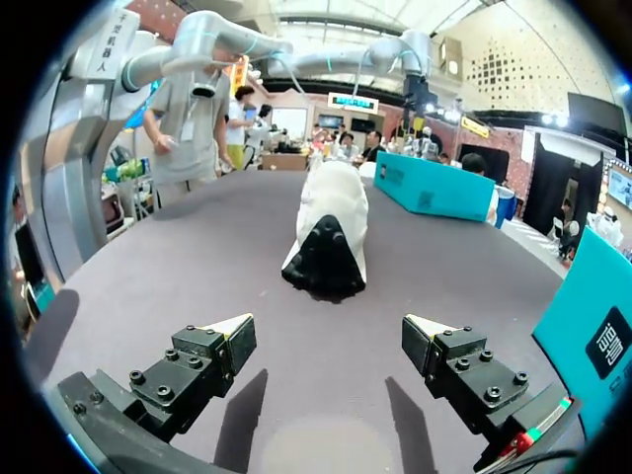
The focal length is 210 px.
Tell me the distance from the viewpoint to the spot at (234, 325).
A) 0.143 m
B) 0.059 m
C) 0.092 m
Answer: C) 0.092 m
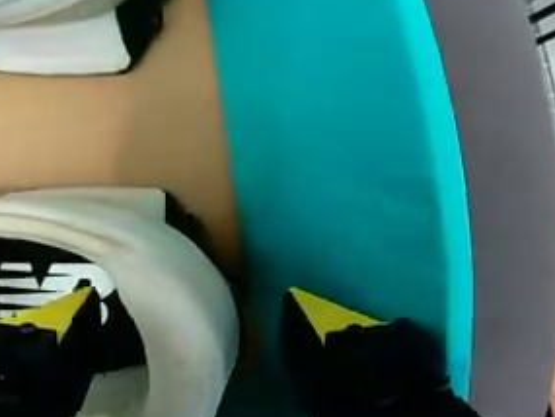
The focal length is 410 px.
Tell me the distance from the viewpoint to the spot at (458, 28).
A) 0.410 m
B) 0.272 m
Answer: B) 0.272 m
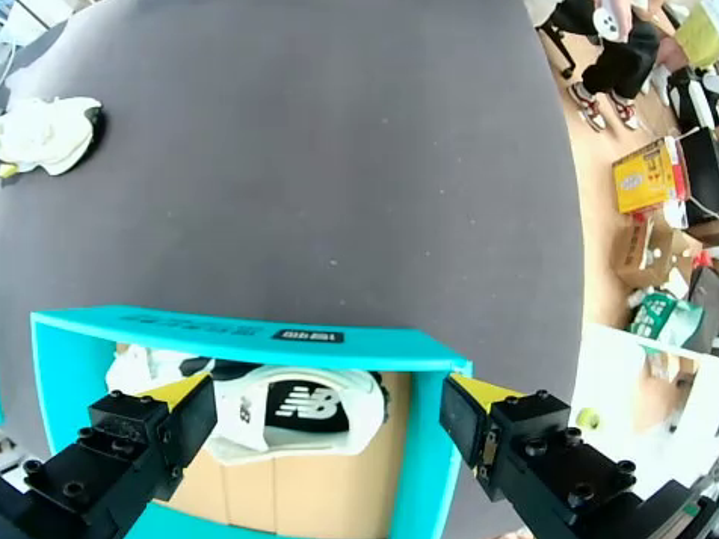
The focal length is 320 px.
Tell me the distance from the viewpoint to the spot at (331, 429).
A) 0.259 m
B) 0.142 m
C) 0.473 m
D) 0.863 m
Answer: A) 0.259 m
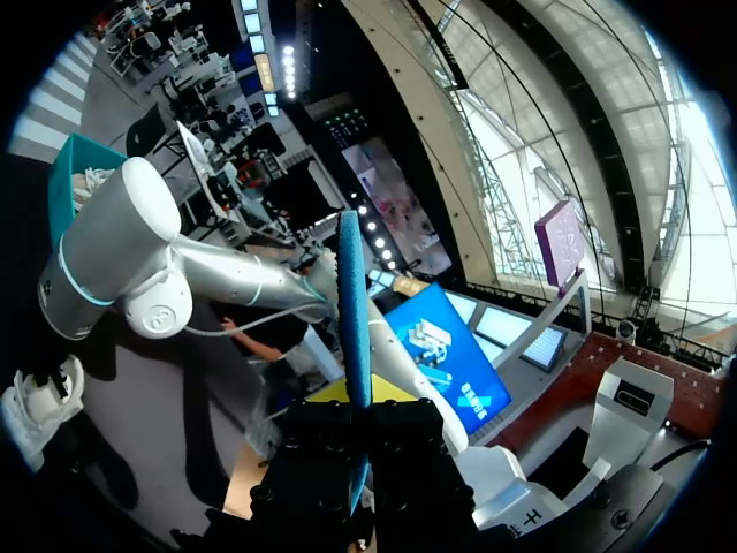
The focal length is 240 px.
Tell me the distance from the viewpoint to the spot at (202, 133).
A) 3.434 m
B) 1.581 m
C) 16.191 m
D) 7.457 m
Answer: A) 3.434 m
